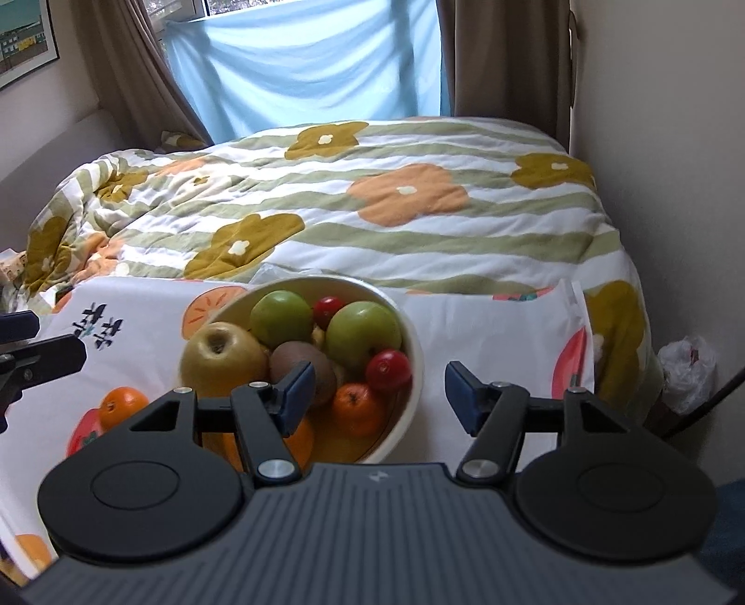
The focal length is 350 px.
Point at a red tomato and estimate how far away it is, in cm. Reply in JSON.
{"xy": [389, 370], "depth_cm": 22.5}
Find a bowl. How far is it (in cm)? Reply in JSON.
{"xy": [409, 345], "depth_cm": 25.1}
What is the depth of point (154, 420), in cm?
7.1
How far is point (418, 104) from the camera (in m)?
1.396
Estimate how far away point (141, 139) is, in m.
1.452
